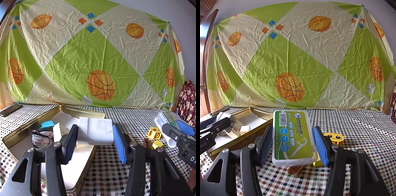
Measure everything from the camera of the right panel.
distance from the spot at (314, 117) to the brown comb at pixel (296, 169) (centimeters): 29.4
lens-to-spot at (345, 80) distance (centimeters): 44.3
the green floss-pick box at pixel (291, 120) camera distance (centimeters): 11.9
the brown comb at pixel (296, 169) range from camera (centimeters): 14.6
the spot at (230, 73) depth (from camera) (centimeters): 50.2
